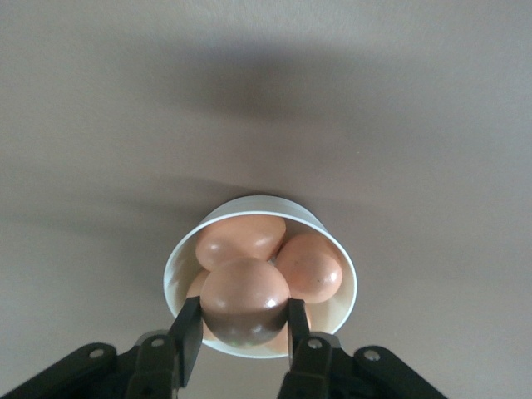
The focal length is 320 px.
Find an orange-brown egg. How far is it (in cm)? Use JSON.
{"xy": [307, 261], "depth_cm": 18.8}
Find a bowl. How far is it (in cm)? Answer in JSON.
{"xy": [329, 315], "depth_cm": 21.2}
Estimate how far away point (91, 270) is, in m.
0.245
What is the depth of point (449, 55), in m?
0.177
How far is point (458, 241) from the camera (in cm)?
23.0
